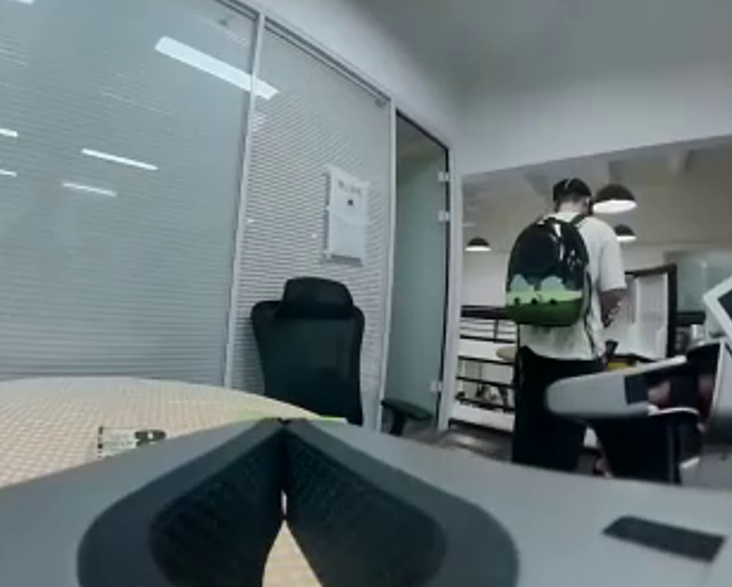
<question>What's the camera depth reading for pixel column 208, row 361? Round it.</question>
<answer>About 1.3 m.</answer>
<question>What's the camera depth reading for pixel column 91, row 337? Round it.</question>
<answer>About 0.9 m.</answer>
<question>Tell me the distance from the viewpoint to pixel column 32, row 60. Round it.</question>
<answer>About 0.7 m.</answer>
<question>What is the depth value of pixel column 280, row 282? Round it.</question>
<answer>About 1.6 m.</answer>
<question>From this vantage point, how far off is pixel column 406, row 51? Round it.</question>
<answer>About 2.4 m.</answer>
